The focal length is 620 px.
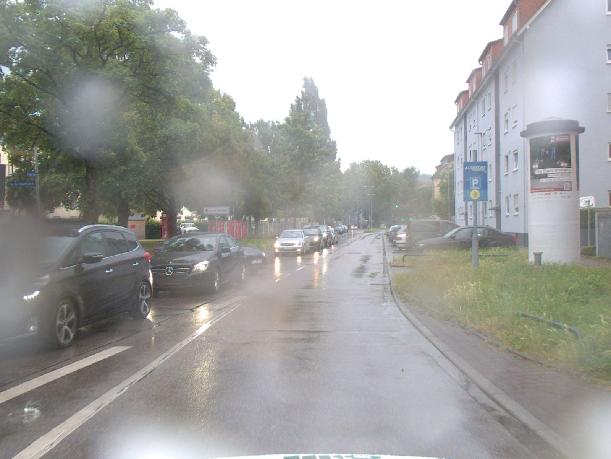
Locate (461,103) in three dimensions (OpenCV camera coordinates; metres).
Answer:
(17.14, -13.21, 68.02)

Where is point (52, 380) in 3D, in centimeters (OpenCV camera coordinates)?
(-264, 150, 642)

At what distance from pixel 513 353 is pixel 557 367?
86 centimetres

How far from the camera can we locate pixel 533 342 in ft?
24.4

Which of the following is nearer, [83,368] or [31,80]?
[83,368]

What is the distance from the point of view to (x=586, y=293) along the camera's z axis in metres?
10.2

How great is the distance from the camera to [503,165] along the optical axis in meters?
44.4

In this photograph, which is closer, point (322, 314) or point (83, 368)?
point (83, 368)

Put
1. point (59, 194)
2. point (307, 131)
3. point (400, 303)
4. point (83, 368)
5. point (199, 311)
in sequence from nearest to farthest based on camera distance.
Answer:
point (83, 368) < point (199, 311) < point (400, 303) < point (59, 194) < point (307, 131)

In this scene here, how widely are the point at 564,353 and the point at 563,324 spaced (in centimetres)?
151

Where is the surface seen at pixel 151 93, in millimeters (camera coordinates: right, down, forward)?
(-4710, -3943, 18755)

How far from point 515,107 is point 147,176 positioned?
938 inches

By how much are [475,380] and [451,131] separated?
69.9 metres

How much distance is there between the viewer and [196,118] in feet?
113

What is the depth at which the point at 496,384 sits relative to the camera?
6107mm

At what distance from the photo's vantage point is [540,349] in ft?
23.6

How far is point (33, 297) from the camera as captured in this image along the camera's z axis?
773 centimetres

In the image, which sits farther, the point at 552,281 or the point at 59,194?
the point at 59,194

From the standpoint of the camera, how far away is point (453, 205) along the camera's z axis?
3055 inches

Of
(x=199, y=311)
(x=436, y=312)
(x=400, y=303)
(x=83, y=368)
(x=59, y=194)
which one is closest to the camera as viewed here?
(x=83, y=368)

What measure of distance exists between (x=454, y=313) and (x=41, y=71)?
12028mm

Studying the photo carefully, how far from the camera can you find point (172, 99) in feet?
63.1

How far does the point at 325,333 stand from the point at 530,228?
33.5 ft
